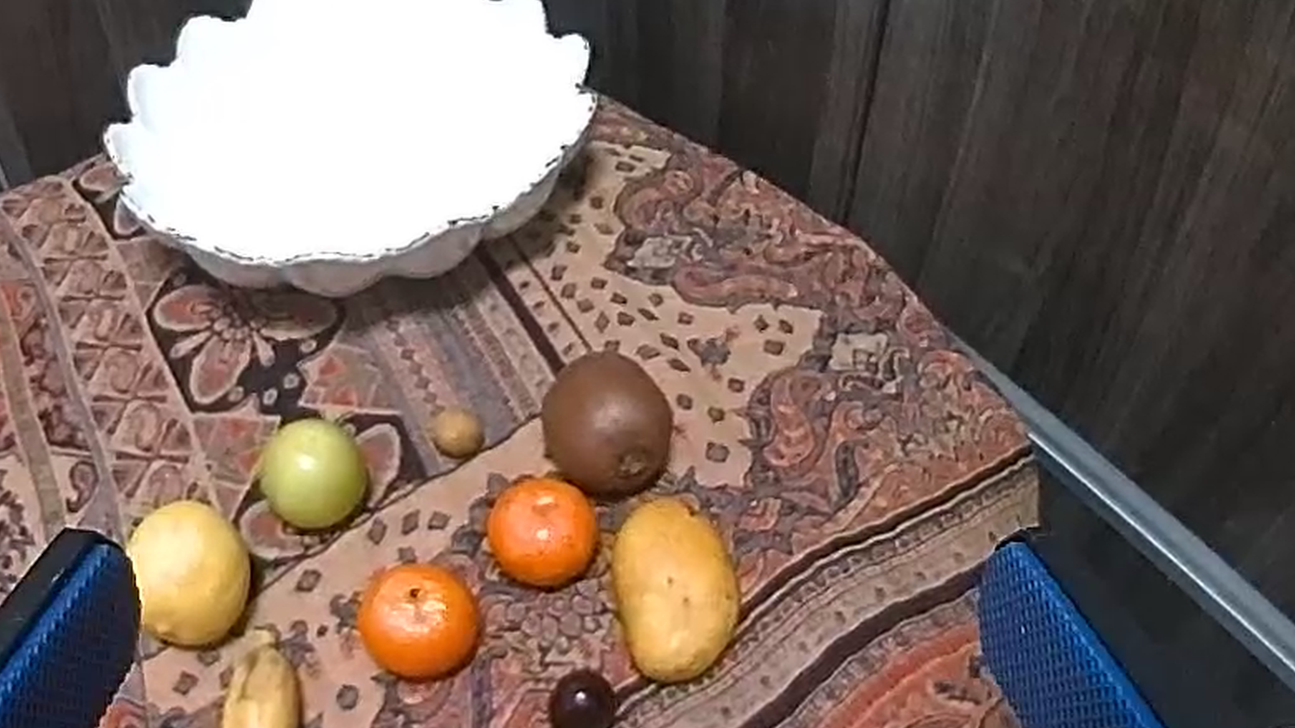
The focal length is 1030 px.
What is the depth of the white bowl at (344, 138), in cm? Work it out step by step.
Physical span ≈ 27.4 cm
Edges: (124, 179), (584, 80)
Apparent span = √((584 − 124)² + (179 − 80)²) = 471 px
Depth = focal length × physical span / apparent span = 1030 × 27.4 / 471 = 59.9 cm
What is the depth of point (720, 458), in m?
0.458
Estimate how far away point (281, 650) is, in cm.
39.4
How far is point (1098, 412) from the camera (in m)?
0.495
